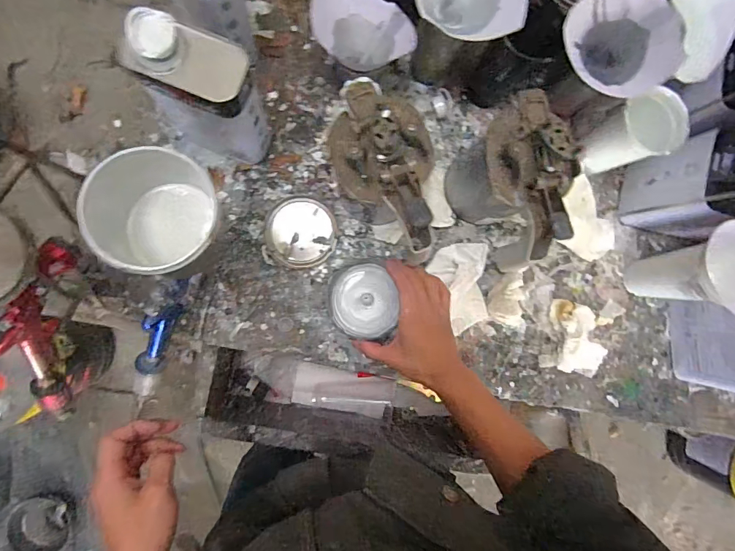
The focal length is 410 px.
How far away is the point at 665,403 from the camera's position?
629 millimetres

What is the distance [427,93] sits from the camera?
59.6 cm

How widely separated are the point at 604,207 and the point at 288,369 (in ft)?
1.934

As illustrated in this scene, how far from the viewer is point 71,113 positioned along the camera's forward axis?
0.541m

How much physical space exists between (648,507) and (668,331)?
4.264 ft

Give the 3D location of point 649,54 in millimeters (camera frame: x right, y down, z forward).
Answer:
(321, -251, 471)

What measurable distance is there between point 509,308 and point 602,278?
0.593 feet

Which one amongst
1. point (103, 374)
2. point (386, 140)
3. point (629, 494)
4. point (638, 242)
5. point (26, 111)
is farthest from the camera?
point (629, 494)

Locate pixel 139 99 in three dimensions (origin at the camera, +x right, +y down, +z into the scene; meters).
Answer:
(-0.305, -0.235, 0.553)

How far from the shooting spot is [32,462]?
1.244m

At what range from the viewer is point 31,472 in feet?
4.070

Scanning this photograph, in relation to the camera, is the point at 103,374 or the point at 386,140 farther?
the point at 103,374

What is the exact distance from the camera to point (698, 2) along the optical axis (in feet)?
1.702

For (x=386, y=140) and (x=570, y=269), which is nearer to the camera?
(x=386, y=140)

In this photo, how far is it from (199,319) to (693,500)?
178.0cm

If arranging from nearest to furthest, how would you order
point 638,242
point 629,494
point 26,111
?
point 26,111, point 638,242, point 629,494

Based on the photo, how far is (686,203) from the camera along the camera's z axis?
0.528 meters

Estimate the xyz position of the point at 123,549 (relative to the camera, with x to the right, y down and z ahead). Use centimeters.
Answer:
(-20.0, 22.4, 33.9)

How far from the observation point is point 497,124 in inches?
18.12

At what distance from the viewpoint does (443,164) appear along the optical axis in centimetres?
58.6

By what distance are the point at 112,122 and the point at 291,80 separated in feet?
0.806

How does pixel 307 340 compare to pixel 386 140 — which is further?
pixel 307 340

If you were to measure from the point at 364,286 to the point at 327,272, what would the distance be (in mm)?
56
